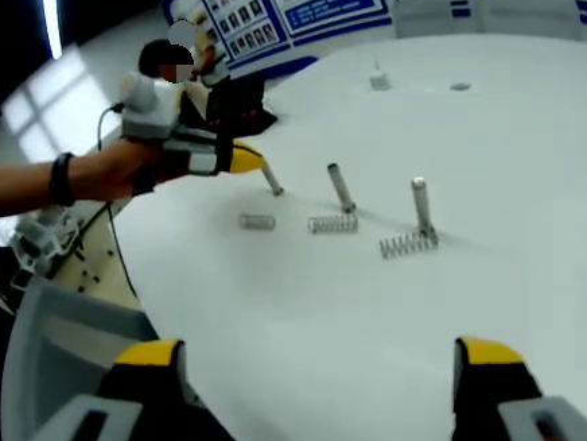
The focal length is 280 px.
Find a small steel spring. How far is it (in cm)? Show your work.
Location: (326, 223)
Edge pixels: (308, 223), (357, 223)
Apparent size = 357 − 308 = 49 px
Actual size ≈ 5.3 cm
Distance from the camera = focal length × actual size ÷ apparent size = 280 × 5.3 ÷ 49 = 30.3 cm
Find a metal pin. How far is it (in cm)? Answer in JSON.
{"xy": [348, 205], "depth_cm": 30.0}
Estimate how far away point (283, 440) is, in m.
0.15
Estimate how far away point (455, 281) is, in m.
0.20
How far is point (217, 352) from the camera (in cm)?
22.3
